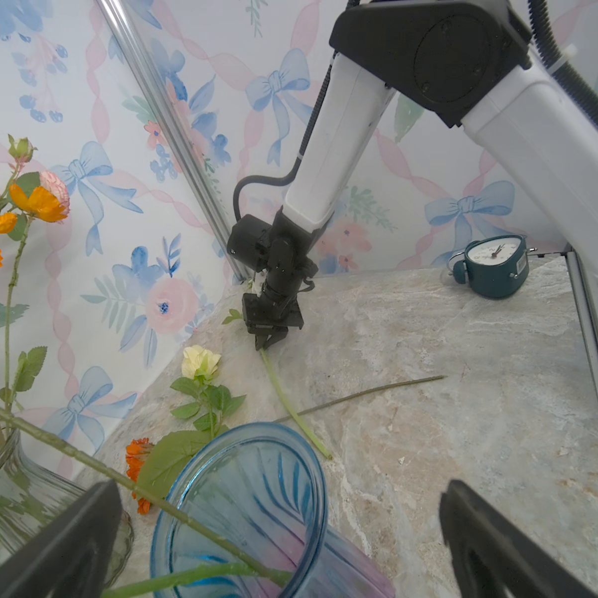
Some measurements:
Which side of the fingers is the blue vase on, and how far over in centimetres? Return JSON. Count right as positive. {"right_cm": -1.8}
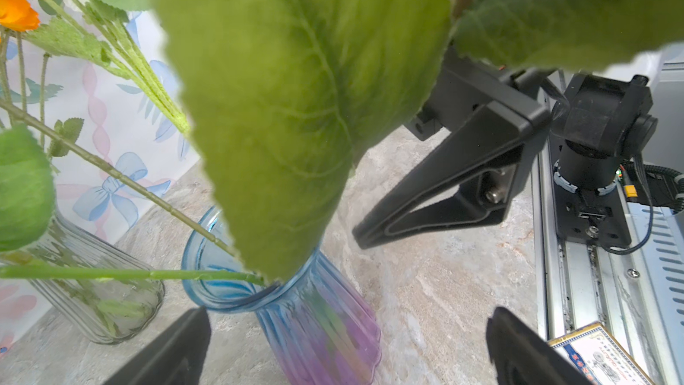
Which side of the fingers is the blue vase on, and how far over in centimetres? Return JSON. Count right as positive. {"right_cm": -2.3}
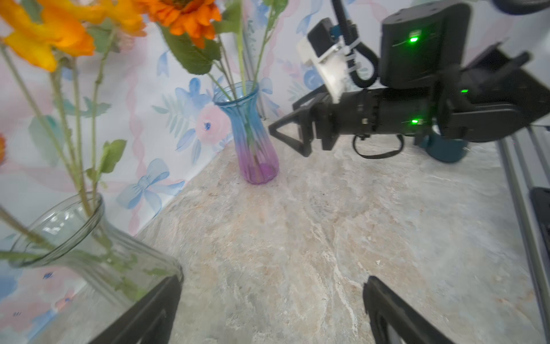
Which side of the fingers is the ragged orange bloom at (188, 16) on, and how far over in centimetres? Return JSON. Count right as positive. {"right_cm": -7.8}
